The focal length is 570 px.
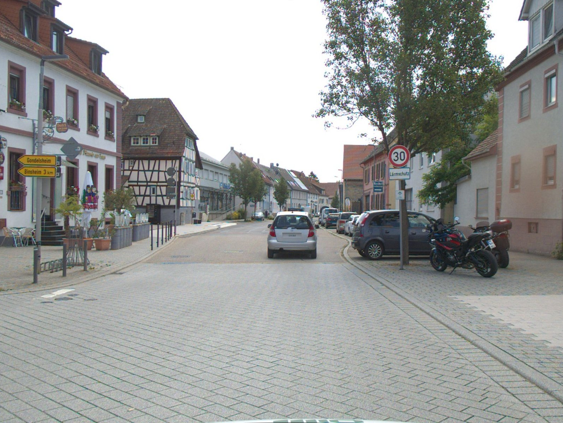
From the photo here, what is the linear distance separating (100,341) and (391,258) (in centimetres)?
1397

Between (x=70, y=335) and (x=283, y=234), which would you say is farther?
(x=283, y=234)

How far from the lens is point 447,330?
7644mm

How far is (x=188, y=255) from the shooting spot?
21.3m

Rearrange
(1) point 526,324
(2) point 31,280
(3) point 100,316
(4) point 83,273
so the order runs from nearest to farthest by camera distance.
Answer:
(1) point 526,324 < (3) point 100,316 < (2) point 31,280 < (4) point 83,273

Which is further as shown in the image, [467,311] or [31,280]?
[31,280]

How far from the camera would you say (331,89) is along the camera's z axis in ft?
53.3

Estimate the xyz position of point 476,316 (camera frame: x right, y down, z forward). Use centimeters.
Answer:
(293, 150, 852)

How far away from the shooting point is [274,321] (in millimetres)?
8142

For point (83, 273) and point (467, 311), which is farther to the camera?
point (83, 273)

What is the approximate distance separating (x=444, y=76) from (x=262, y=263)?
778cm

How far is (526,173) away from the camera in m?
22.4

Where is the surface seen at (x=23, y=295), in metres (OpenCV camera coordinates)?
(-4.82, 1.49, 10.70)

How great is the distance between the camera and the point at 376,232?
1912cm

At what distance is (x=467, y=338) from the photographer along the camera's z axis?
707 cm

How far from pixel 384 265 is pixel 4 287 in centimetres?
1000

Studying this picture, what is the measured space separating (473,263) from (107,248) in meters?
14.2

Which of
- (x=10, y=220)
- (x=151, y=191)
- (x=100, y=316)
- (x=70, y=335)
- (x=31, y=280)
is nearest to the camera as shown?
(x=70, y=335)

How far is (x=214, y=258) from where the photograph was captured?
1991 centimetres

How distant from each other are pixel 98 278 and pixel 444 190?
26.2 m

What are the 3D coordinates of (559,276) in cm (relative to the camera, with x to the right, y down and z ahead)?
(658, 145, 1337)

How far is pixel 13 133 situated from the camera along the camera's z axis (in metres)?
23.3

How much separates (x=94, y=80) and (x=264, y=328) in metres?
26.0
